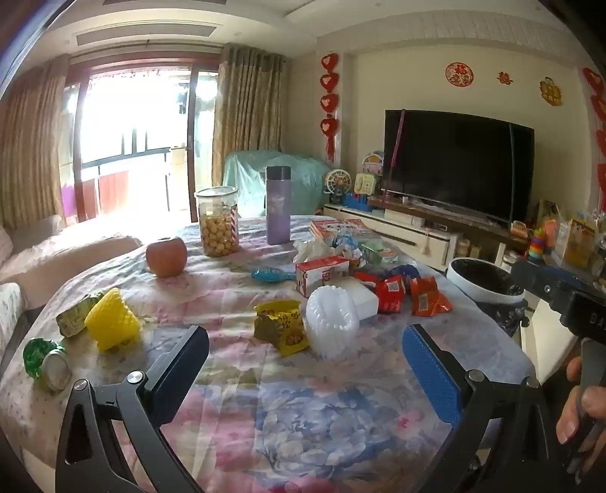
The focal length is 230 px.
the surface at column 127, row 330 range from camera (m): 0.26
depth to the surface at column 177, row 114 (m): 2.18
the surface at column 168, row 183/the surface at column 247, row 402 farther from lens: surface at column 168, row 183
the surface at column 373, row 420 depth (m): 0.21
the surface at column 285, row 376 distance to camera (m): 0.27
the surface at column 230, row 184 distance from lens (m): 2.03
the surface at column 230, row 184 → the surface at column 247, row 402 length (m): 2.09
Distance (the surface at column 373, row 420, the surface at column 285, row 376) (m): 0.12
